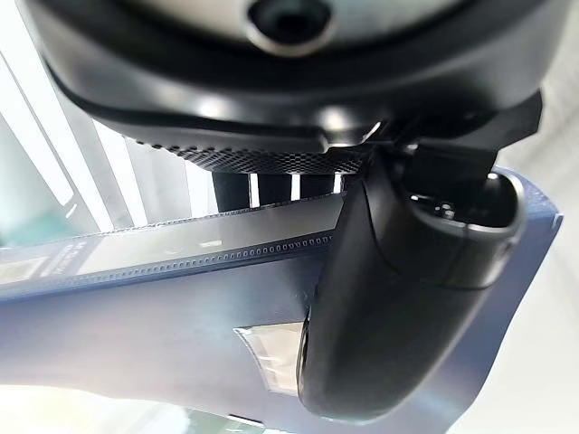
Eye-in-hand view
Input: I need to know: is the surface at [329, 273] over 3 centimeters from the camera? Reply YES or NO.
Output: YES.
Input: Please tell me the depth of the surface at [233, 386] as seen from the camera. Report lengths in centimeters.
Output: About 13.6 centimeters.
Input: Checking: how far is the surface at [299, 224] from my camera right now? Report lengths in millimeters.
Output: About 93 millimeters.
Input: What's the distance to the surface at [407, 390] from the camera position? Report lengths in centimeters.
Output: About 7.9 centimeters.
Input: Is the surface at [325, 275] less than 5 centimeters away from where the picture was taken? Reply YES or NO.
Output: NO.
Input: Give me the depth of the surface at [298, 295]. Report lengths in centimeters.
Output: About 9.7 centimeters.
